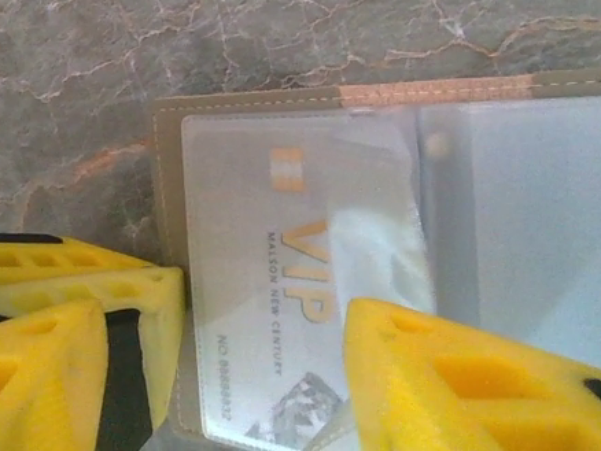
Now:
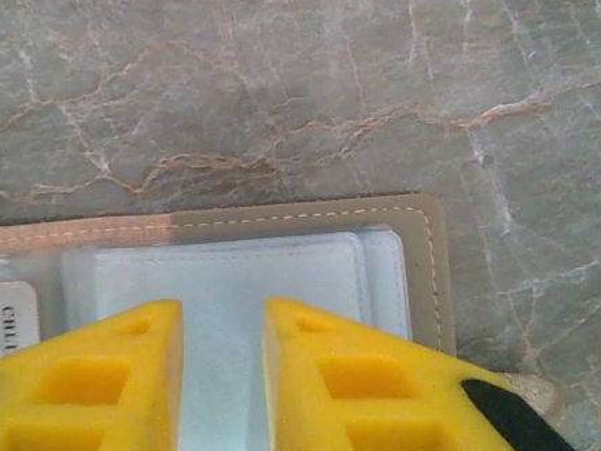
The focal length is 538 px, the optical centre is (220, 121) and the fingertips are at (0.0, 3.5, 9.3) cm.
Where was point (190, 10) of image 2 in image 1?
out of view
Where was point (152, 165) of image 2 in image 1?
[511, 29]
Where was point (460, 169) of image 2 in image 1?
out of view
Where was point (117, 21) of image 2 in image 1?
out of view
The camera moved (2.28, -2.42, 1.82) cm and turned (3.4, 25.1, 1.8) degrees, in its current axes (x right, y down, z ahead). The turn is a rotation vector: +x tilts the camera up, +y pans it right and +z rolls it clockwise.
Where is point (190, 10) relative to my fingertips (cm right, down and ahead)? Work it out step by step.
Same point in image 1: out of view, so can't triangulate
Depth by eye ≈ 12.1 cm
Right of the camera = (x − centre x) × depth / focal length = (190 − 220) × 12.1 / 538 = -0.7 cm
Down from the camera = (y − centre y) × depth / focal length = (10 − 121) × 12.1 / 538 = -2.5 cm
From the fingertips = (right, down, depth) − fingertips = (-0.7, -2.5, 12.1) − (0.0, 3.5, 9.3) = (-0.7, -6.0, 2.8) cm
If I closed now, would that point be between the fingertips? no
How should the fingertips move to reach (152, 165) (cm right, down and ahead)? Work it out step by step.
Same point in image 1: (511, 29)
Lens distortion: small
Corrected for the turn = (511, 29) rotated by (-3.4, -25.1, -1.8) degrees = (248, 66)
Parallax in y = 66 − 165 = -99 px
Pixels from centre = 66 − 121 = -55 px
Depth = (focal length × move down − pixels from centre × move ahead) / parallax = (538 × (-2.42) − (-55) × 1.82) / (-99) = (-1301.96 − (-100.1)) / (-99) = -1201.86 / (-99) = 12.1 cm
Right of the camera = (x − centre x) × depth / focal length = (152 − 220) × 12.1 / 538 = -1.5 cm
Down from the camera = (y − centre y) × depth / focal length = (165 − 121) × 12.1 / 538 = 1.0 cm
From the fingertips = (right, down, depth) − fingertips = (-1.5, 1.0, 12.1) − (0.0, 3.5, 9.3) = (-1.5, -2.5, 2.8) cm
If I closed now, would that point be between the fingertips? no
